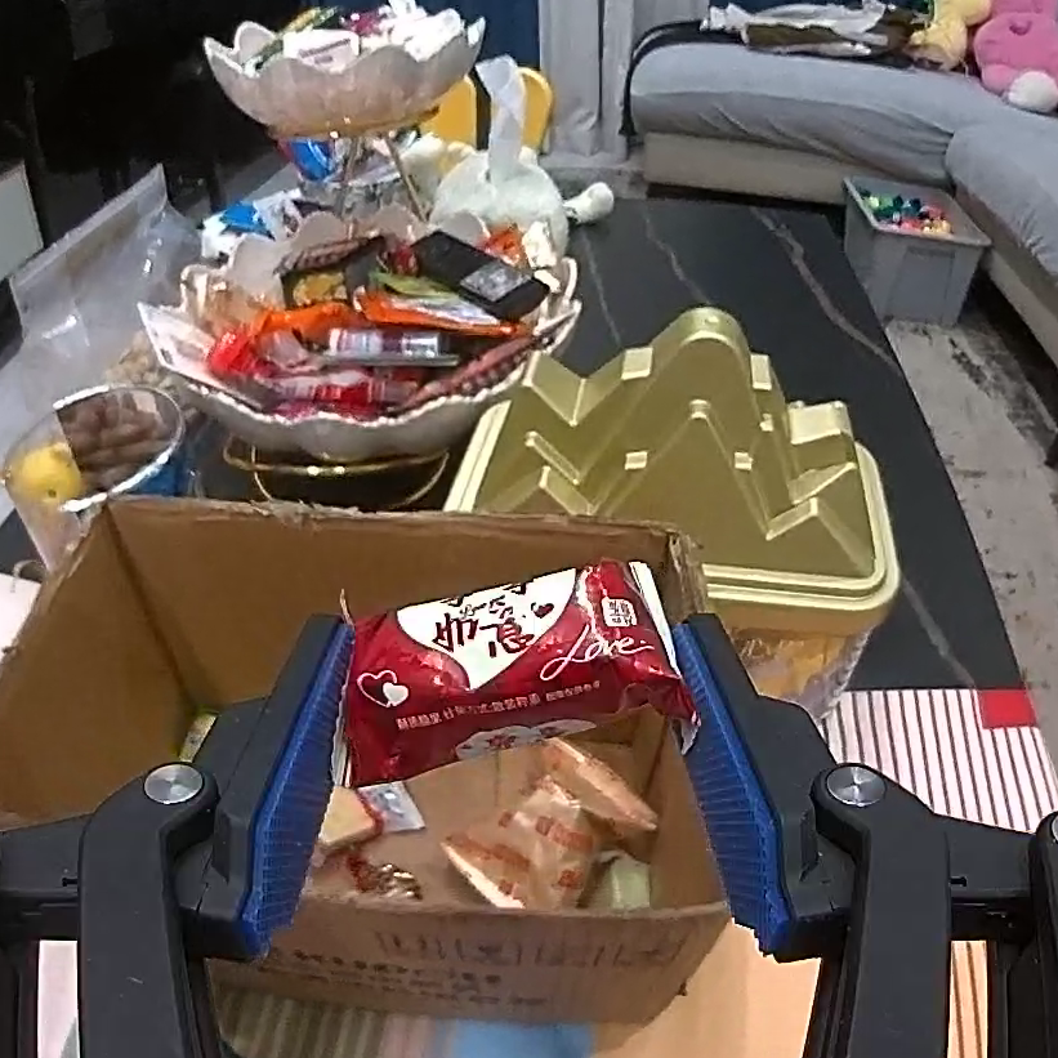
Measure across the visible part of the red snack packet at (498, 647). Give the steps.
True size ≈ 2.3 cm
Edge pixels: (487, 590), (519, 746)
Apparent size = √((519 - 487)² + (746 - 590)²) = 159 px
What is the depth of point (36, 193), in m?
1.46
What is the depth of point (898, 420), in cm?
58.8
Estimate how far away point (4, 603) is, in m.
0.43
